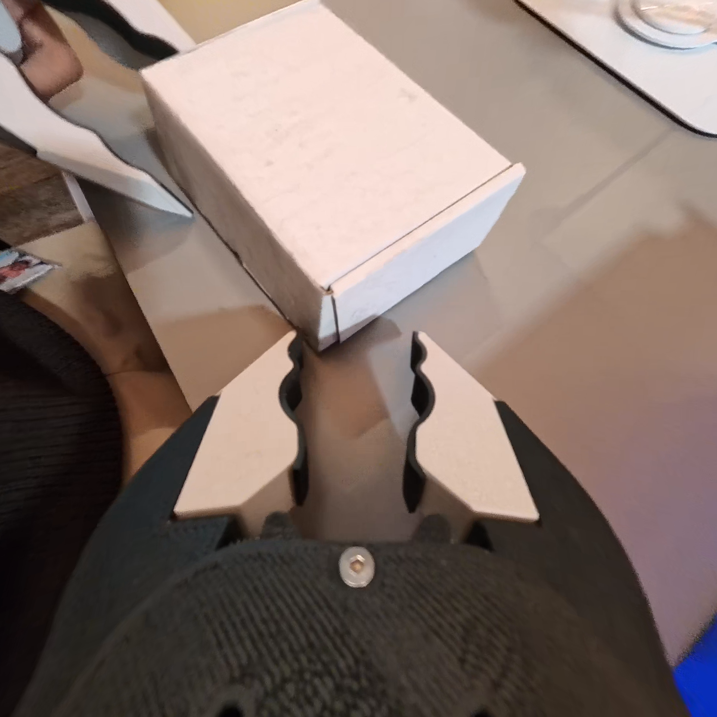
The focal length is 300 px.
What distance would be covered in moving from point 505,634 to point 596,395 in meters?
0.15

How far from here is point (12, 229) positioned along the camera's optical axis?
3.351ft

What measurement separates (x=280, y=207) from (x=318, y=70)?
0.08 meters

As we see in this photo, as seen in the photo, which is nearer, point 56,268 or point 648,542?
point 648,542

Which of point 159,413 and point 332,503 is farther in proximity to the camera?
point 159,413

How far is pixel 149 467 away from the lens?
0.07m

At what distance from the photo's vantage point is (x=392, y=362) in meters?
0.16

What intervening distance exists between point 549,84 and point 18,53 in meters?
0.33

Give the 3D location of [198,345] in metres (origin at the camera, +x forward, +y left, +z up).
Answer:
(0.161, 0.086, 0.007)

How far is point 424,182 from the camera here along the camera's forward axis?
127 millimetres

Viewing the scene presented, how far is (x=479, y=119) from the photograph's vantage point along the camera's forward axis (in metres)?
0.22

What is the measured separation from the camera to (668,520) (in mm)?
139

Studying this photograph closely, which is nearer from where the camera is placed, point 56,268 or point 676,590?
point 676,590

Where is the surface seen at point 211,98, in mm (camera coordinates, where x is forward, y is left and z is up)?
(137, 67, 119)

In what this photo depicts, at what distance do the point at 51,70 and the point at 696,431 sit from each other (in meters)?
0.39

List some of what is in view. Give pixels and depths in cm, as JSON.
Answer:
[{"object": "closed white mailer box", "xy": [310, 186], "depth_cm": 12.4}, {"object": "small printed card", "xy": [21, 271], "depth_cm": 25.8}]

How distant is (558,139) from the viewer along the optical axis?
21.2 centimetres

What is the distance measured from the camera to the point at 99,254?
10.83 inches
